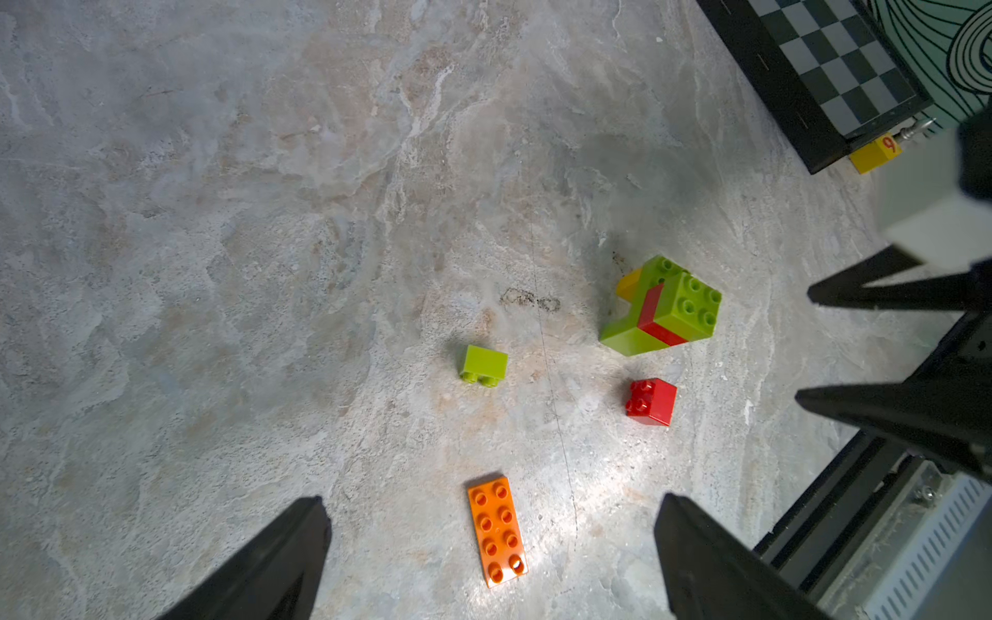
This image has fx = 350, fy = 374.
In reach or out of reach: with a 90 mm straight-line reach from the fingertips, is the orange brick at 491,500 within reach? No
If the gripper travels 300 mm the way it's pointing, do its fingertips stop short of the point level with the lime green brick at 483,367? No
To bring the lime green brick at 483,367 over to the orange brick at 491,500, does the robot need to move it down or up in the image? Down
